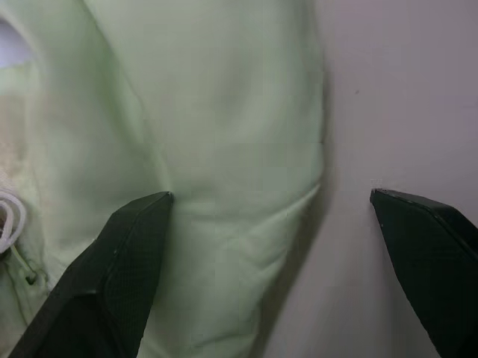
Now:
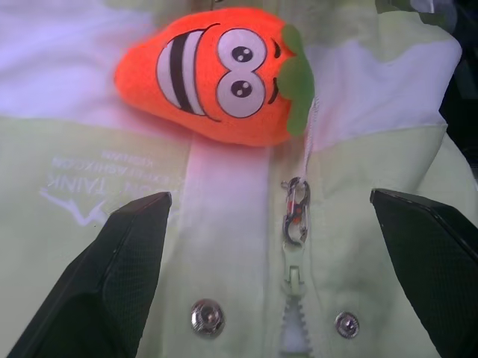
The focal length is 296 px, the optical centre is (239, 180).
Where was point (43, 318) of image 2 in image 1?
on the gripper
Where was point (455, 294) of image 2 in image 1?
on the gripper
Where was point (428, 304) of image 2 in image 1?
on the gripper
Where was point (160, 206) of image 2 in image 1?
on the gripper
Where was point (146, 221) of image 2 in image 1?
on the gripper
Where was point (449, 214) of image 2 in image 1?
on the gripper
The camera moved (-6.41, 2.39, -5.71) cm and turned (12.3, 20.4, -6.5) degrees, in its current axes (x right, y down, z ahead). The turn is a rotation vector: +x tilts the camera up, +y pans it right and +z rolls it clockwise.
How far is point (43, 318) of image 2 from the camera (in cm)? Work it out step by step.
Same point in image 1: it moves with the camera, so can't triangulate
Depth by eye ≈ 5.4 cm
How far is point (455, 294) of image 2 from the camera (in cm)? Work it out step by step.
Same point in image 1: it moves with the camera, so can't triangulate
Depth by eye ≈ 6.6 cm
